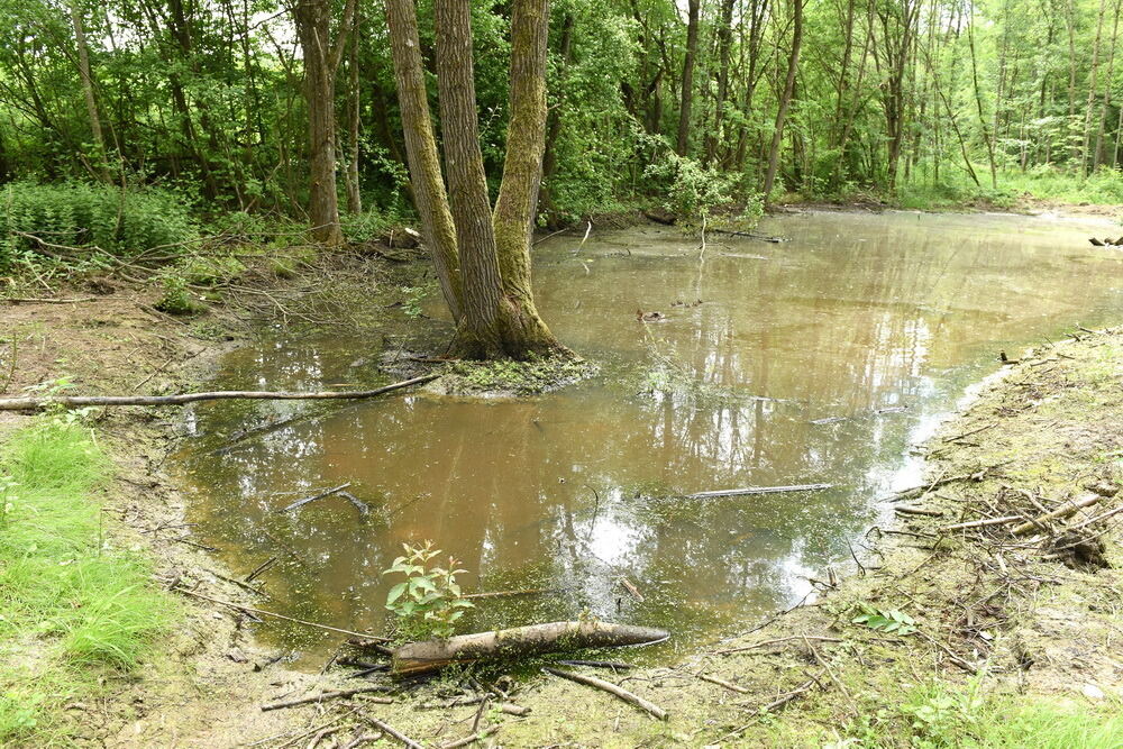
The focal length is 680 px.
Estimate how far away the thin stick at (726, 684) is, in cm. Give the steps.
Edge pixels: (695, 674), (749, 693)
True span ≈ 25.0 cm
Span in pixels = √((749 − 695)² + (693 − 674)²) = 57 px
Distance = focal length × true span ÷ span in pixels = 680 × 25.0 ÷ 57 = 298.2 cm
